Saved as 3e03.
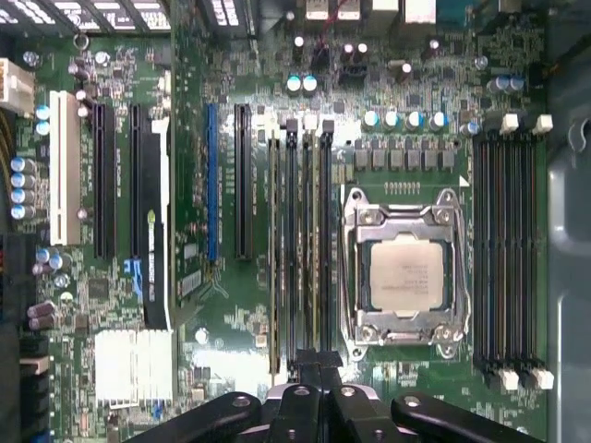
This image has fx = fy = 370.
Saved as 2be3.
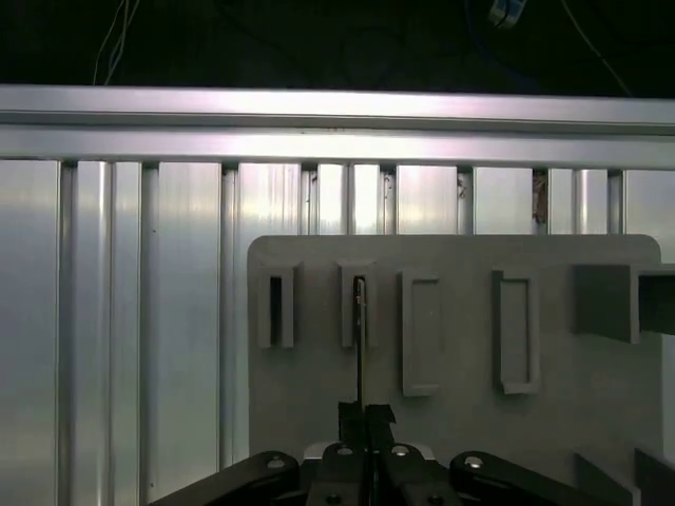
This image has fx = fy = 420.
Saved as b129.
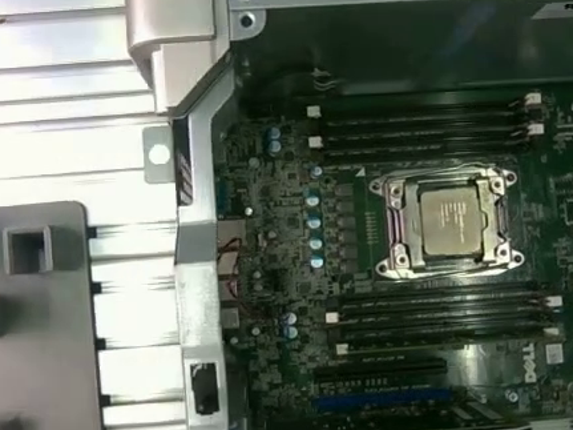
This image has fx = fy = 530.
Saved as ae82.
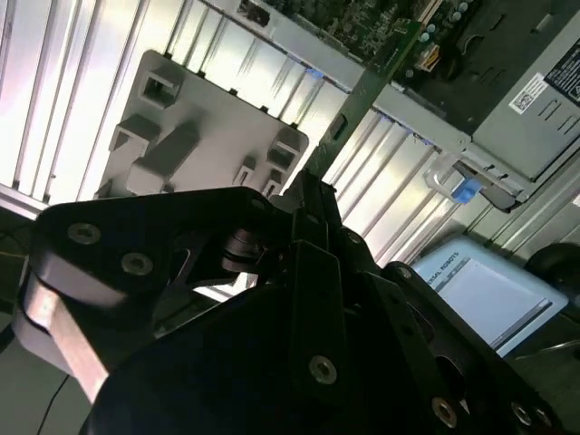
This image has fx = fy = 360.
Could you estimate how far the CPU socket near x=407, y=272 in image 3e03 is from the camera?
21.4 centimetres
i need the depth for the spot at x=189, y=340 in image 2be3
20.8 centimetres
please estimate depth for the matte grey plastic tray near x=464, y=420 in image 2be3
20.4 centimetres
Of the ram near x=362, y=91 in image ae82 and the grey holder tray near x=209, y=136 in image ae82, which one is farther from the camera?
the grey holder tray
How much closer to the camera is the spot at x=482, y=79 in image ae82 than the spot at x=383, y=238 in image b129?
8.0 centimetres
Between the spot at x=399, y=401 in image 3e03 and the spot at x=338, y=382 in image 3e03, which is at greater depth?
the spot at x=338, y=382 in image 3e03
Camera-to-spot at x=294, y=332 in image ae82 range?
7.1 centimetres
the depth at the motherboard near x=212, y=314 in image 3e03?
21.8 centimetres
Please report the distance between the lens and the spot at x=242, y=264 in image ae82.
11.4 centimetres
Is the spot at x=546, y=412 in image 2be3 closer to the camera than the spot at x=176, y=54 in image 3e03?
no
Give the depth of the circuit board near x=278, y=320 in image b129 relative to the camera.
35.1 centimetres
